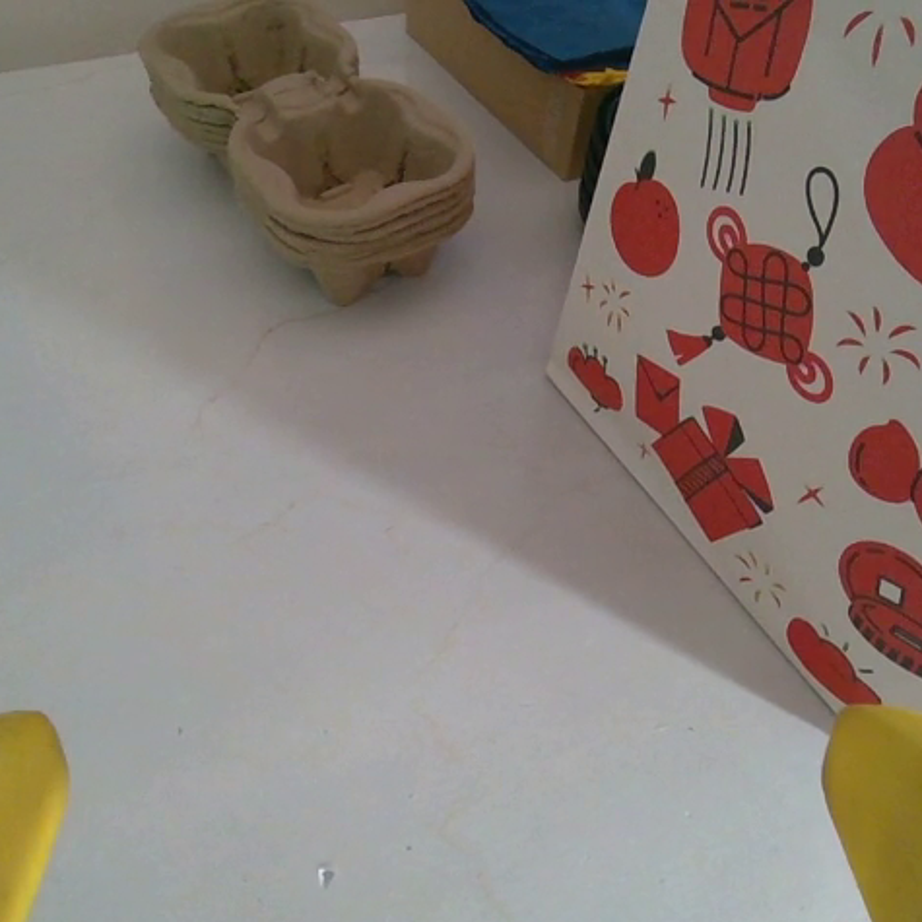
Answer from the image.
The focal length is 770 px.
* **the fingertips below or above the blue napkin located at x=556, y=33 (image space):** below
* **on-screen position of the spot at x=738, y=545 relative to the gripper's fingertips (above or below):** above
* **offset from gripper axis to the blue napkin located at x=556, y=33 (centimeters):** right 6.6, up 10.6
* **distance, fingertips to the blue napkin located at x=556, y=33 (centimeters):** 43.6
